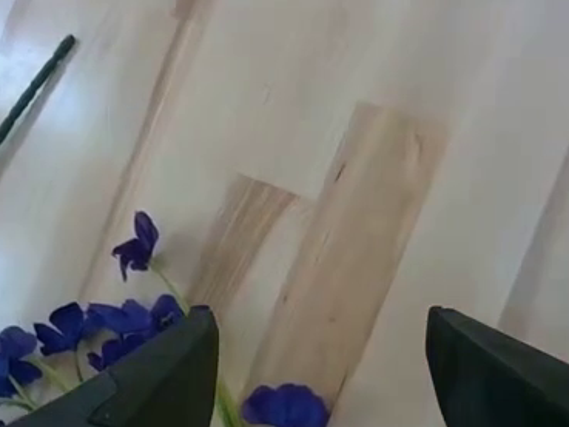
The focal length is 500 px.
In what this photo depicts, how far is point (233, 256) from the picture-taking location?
9.07 inches

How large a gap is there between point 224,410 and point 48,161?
0.16m

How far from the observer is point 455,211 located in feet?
0.67

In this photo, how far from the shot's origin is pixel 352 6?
0.23 metres

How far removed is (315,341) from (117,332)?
0.301 feet

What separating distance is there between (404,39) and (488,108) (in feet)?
0.16

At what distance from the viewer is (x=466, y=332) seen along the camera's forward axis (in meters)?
0.09

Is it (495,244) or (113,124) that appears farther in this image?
(113,124)

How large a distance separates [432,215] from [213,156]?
4.14 inches

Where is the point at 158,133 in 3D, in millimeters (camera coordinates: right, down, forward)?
(-64, -40, 253)

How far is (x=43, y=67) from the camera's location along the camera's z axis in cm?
27.7

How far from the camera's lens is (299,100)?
233mm

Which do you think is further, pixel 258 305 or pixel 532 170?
pixel 258 305

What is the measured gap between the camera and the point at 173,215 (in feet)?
0.80

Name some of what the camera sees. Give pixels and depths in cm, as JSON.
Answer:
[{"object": "dark blue sprig", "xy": [74, 336], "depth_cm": 23.4}]

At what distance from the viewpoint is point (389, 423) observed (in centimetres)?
19.9

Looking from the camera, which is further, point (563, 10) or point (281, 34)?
point (281, 34)

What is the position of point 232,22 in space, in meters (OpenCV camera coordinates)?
(-0.026, -0.094, 0.251)
